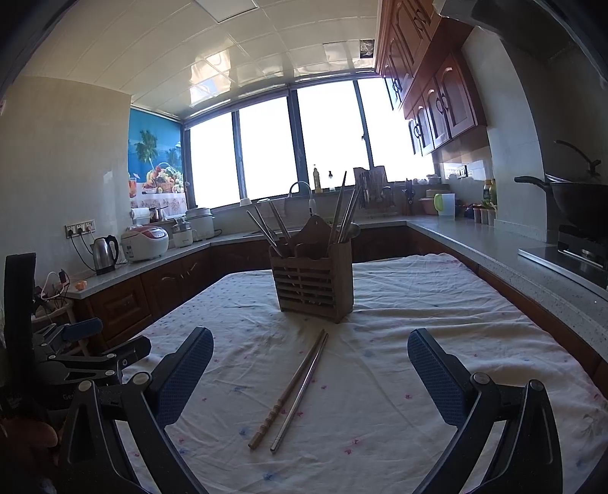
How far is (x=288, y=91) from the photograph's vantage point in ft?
6.341

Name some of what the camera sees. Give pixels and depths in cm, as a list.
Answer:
- table (436, 296): 42.2 cm
- wooden utensil holder (313, 283): 41.0 cm

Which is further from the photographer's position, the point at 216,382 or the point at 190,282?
the point at 190,282

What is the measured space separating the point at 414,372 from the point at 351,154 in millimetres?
2142

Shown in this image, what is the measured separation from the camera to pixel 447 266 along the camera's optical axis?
22.99 inches

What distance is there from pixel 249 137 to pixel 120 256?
5.643 feet

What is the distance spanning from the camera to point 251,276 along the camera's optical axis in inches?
30.34

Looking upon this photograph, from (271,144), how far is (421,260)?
2.042m

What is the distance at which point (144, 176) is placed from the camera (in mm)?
1692

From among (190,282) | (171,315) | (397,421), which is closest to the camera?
(397,421)

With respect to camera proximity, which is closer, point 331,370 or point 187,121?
point 331,370

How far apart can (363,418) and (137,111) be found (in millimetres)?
2650

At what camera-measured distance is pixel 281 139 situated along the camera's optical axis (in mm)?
2127

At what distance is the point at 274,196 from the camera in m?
2.265

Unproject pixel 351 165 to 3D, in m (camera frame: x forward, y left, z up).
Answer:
(2.050, -0.397, 0.900)

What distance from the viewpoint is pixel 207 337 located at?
9.3 cm

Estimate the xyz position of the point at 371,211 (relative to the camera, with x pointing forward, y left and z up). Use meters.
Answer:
(1.787, -0.495, 0.389)

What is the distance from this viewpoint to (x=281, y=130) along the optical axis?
2.101 metres
